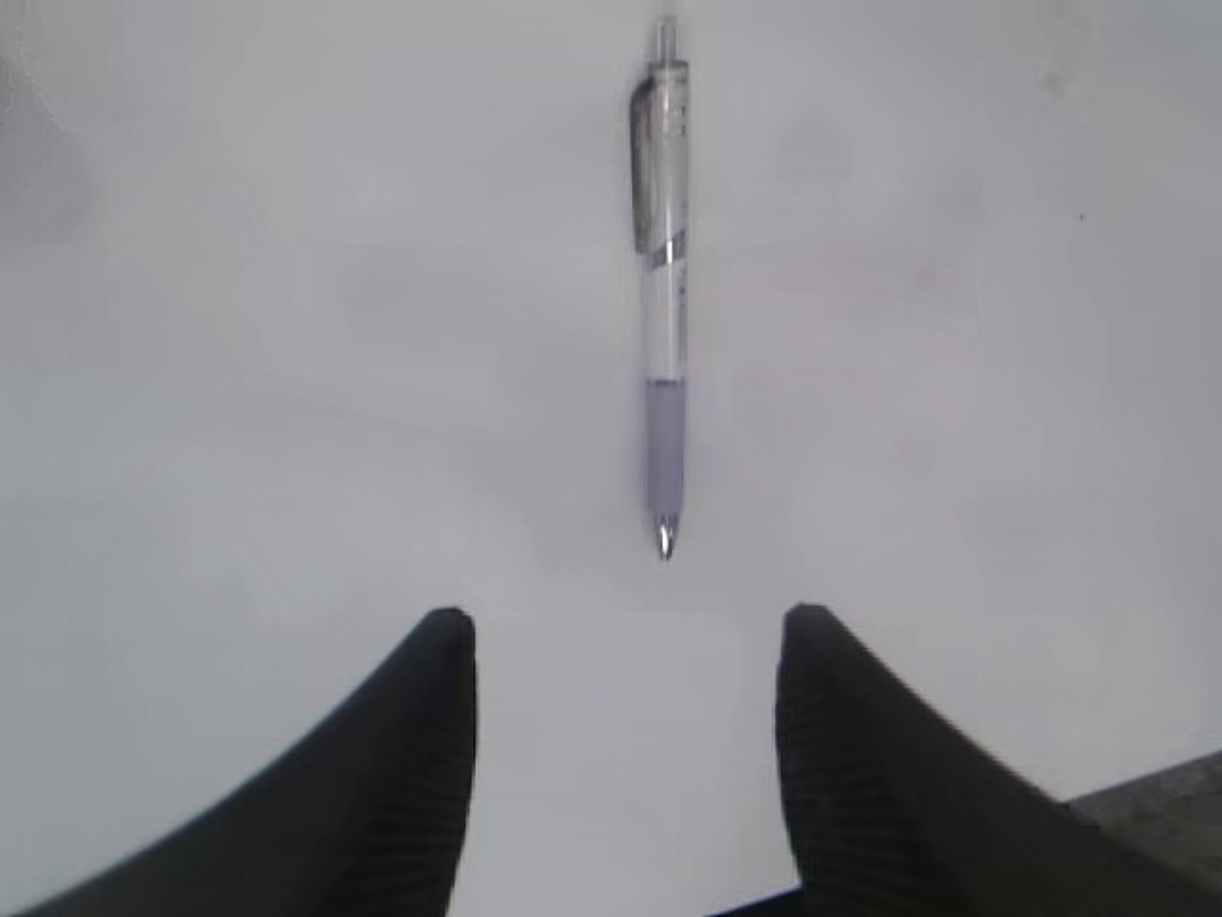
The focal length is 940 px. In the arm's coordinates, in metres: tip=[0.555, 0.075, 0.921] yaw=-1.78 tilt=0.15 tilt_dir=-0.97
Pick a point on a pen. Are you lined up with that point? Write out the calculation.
Pen: pixel (663, 308)
Going straight down, the gripper lands at: (565, 397)
Gap right in the image ≈ 0.027 m
Gap up in the image ≈ 0.027 m
Image right, in the arm's axes = (cos(yaw), sin(yaw)) = (cos(-1.78), sin(-1.78)) = (-0.208, -0.978)
Image up, in the arm's axes = (-sin(yaw), cos(yaw)) = (0.978, -0.208)
Move = gap right × image right + gap up × image up = 0.027 × (-0.208, -0.978) + 0.027 × (0.978, -0.208) = (0.021, -0.032) m
Target = tip + move = (0.555, 0.075) + (0.021, -0.032) = (0.576, 0.043) m
Length of the move = √(0.021² + (-0.032)²) = 0.038 m
Lined up (within 0.02 m)? 0.038 ≥ 0.02, so no
